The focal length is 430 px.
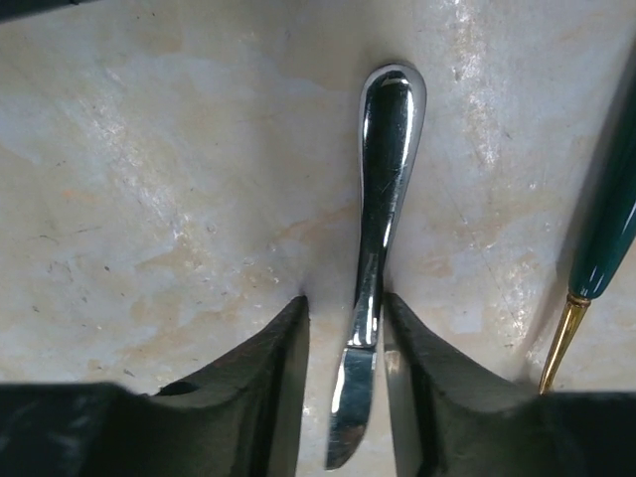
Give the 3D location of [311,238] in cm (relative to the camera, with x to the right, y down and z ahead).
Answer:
(-0.2, 0.0, 13.7)

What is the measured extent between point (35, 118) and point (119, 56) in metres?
0.03

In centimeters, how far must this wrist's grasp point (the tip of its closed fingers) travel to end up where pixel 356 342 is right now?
1.7

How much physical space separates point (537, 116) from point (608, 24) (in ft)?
0.09

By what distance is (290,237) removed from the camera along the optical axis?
137 mm

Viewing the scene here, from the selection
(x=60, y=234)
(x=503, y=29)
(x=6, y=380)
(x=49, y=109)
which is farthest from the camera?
(x=6, y=380)

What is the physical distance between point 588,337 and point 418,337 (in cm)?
9.6

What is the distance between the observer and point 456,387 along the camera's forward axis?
7.0 centimetres

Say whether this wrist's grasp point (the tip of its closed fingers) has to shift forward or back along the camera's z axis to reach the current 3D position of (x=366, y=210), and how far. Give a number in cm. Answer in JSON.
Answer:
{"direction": "back", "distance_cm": 2.3}

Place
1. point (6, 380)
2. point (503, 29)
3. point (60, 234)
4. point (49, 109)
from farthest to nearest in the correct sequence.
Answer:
point (6, 380)
point (60, 234)
point (49, 109)
point (503, 29)

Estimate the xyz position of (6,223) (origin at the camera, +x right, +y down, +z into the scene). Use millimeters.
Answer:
(-96, -5, 141)

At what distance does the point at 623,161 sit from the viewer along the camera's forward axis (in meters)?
0.11

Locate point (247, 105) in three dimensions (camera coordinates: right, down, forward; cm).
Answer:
(-1.8, -3.5, 11.5)

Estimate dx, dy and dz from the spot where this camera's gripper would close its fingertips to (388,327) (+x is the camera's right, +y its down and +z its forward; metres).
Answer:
(0.011, 0.005, -0.024)

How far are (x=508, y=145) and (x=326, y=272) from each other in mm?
69

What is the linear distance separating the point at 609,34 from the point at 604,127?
24mm

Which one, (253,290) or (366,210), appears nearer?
(366,210)

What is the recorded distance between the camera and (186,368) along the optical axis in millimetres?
175

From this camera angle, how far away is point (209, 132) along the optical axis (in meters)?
0.12

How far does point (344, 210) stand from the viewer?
130 millimetres

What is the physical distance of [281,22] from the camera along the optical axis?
0.10m

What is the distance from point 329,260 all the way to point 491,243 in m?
0.05

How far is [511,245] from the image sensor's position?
13.3 centimetres

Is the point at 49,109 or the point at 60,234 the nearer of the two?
the point at 49,109

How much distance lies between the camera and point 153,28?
10.7 centimetres

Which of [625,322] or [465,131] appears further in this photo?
[625,322]

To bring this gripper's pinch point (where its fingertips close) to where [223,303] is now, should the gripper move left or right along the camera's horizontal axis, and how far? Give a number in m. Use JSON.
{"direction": "left", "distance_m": 0.043}
